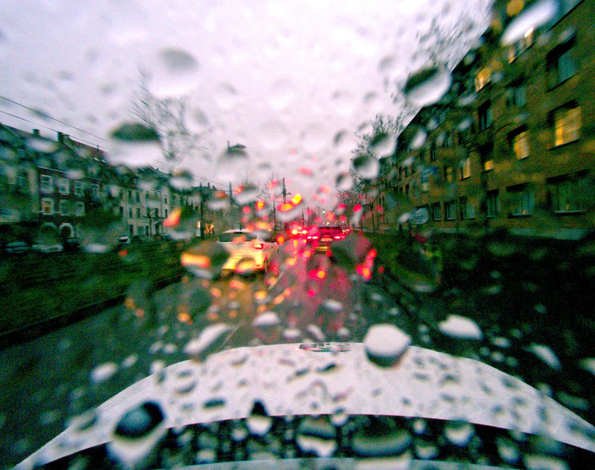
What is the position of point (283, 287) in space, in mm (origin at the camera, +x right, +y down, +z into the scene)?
(-312, 1331, 8198)

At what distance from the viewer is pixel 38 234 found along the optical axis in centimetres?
4374

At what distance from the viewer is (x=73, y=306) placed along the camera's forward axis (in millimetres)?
6224

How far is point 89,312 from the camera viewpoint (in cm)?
616

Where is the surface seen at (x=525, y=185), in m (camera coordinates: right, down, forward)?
(14.06, -3.03, 18.05)

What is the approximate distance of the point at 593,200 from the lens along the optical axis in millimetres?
13365

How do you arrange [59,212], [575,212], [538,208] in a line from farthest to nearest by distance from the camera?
[59,212], [538,208], [575,212]

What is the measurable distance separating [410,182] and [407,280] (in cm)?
291

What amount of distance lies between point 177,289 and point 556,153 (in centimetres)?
1916

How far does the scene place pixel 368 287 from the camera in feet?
25.3

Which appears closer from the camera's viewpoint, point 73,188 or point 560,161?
point 560,161

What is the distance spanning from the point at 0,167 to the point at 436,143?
49.0 metres

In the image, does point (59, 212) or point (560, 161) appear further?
point (59, 212)

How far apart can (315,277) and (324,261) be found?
74 centimetres

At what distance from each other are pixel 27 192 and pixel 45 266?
3399 centimetres

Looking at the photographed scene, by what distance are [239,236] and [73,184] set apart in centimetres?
5174

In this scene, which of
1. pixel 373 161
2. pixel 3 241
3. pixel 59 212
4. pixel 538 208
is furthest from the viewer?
pixel 59 212

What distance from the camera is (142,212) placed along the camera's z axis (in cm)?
6738

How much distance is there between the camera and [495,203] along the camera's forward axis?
22.4 m

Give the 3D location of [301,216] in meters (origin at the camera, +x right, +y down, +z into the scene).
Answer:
(0.24, -0.75, 13.04)

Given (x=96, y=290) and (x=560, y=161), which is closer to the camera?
(x=96, y=290)

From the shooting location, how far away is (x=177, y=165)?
41.3 ft

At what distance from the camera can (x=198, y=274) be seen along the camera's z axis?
926 cm
